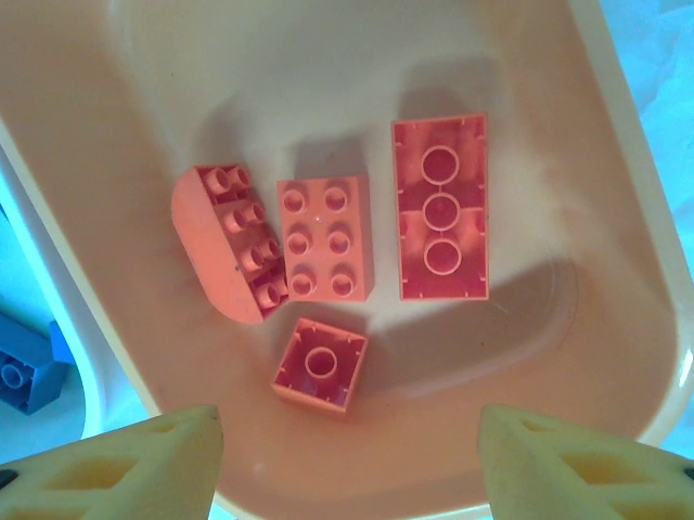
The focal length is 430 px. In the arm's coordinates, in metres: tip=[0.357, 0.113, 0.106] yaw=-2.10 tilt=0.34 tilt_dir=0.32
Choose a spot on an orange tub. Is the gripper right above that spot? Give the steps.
Orange tub: pixel (608, 217)
Where the gripper would land: (404, 300)
Error right in the image ≈ 0.061 m
Error up in the image ≈ 0.042 m
Image right, in the arm's axes = (cos(yaw), sin(yaw)) = (cos(-2.10), sin(-2.10)) = (-0.505, -0.863)
Image up, in the arm's axes = (-sin(yaw), cos(yaw)) = (0.863, -0.505)
Move = error right × image right + error up × image up = 0.061 × (-0.505, -0.863) + 0.042 × (0.863, -0.505) = (0.005, -0.074) m
Goal = tip + move = (0.357, 0.113) + (0.005, -0.074) = (0.362, 0.039) m
Length of the move = √(0.005² + (-0.074)²) = 0.074 m
Lined up (within 0.02 m)? 0.074 ≥ 0.02, so no
